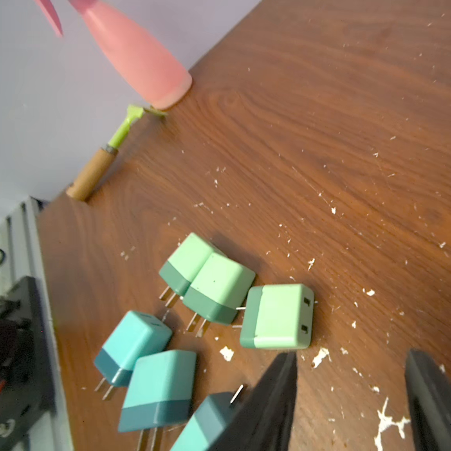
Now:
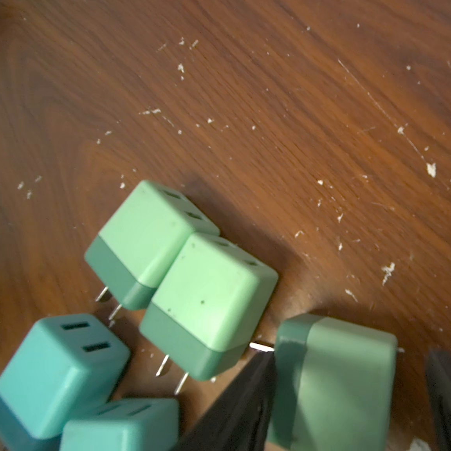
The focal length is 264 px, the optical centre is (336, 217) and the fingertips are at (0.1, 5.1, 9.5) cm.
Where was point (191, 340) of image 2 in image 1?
[207, 300]
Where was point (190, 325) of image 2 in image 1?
[207, 293]
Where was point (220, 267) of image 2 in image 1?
[224, 264]
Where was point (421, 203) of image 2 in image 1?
[328, 227]
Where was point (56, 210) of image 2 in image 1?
[141, 262]
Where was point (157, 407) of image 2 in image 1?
[186, 350]
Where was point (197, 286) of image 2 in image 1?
[212, 274]
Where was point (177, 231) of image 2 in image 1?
[205, 252]
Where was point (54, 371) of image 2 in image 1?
[135, 331]
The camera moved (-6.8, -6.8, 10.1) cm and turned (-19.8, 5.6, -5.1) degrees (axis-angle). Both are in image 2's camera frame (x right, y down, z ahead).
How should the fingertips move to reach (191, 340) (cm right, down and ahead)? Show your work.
Match in image 1: (207, 300)
Lens distortion: small
Without the rotation = (207, 300) rotated by (19.8, -5.6, 5.1) degrees = (176, 195)
Shift in y = 195 − 340 = -145 px
Pixels from centre = 195 − 217 = -22 px
Depth = (focal length × move down − pixels from centre × move ahead) / shift = (264 × (-6.8) − (-22) × 10.1) / (-145) = (-1795.2 − (-222.2)) / (-145) = -1573 / (-145) = 10.8 cm
Right of the camera ≈ -6.0 cm
Down from the camera ≈ 4.8 cm
From the fingertips = (right, down, depth) − fingertips = (-6.0, 4.8, 10.8) − (0.1, 5.1, 9.5) = (-6.1, -0.3, 1.3) cm
Between the fingers? no
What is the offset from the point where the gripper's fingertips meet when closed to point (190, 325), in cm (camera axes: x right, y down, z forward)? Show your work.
Match in image 1: (207, 293)
Lens distortion: small
Without the rotation = (207, 293) rotated by (19.8, -5.6, 5.1) degrees = (176, 188)
Shift in y = 188 − 325 = -137 px
Pixels from centre = 188 − 217 = -29 px
Depth = (focal length × move down − pixels from centre × move ahead) / shift = (264 × (-6.8) − (-29) × 10.1) / (-137) = (-1795.2 − (-292.9)) / (-137) = -1502.3 / (-137) = 11.0 cm
Right of the camera ≈ -6.1 cm
Down from the camera ≈ 4.2 cm
From the fingertips = (right, down, depth) − fingertips = (-6.1, 4.2, 11.0) − (0.1, 5.1, 9.5) = (-6.2, -0.9, 1.5) cm
Between the fingers? no
